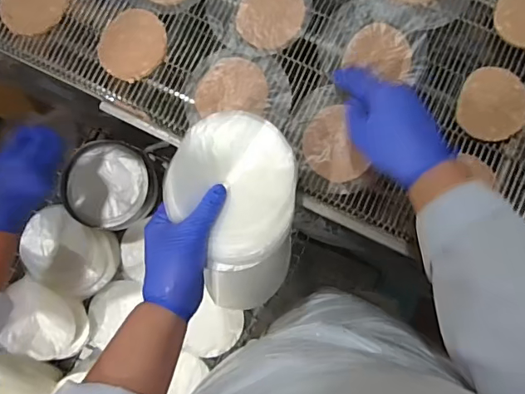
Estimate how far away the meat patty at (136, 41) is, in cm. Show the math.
Endpoints: (131, 8), (131, 83)
Real span: about 9.0 cm
Span in the image = 83 - 8 = 75 px
Focal length: about 480 px
Distance from the camera = focal length * real span / span in the image = 480 * 9.0 / 75 = 57.6 cm
